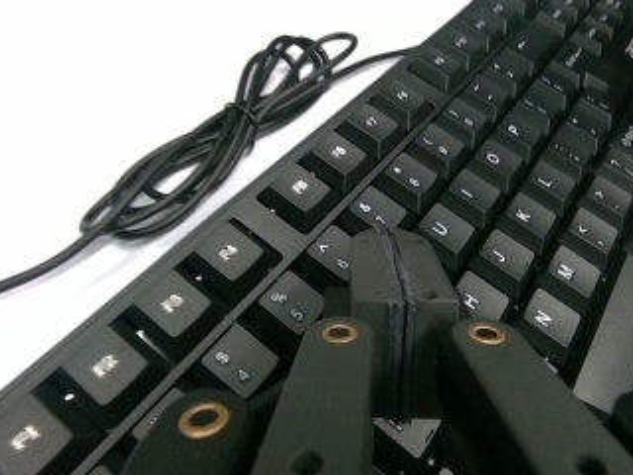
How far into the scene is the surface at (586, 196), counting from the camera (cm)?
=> 14.0
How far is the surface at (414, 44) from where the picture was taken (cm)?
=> 20.6
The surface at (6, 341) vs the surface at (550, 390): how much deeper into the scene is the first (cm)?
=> 6.7
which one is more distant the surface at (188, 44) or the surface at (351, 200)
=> surface at (188, 44)
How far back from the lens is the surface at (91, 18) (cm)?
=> 19.6
